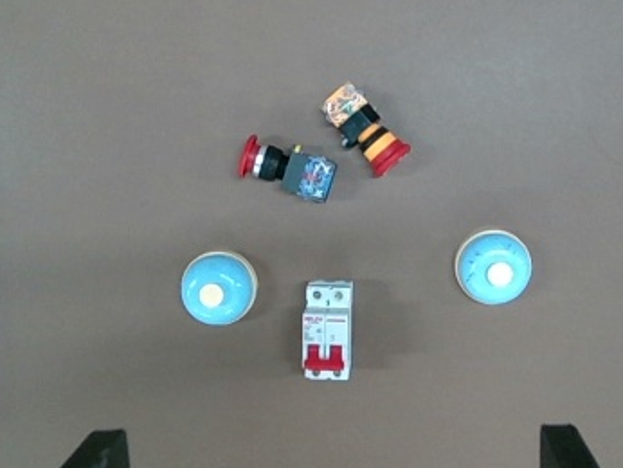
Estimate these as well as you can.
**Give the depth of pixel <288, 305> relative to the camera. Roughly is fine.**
62 centimetres

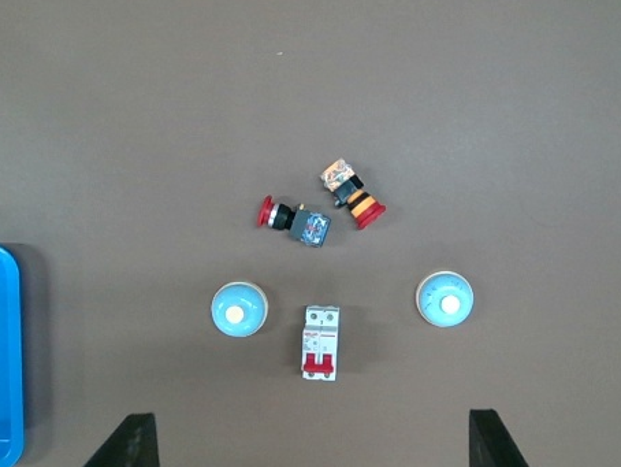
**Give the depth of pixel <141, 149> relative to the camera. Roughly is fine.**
62 centimetres

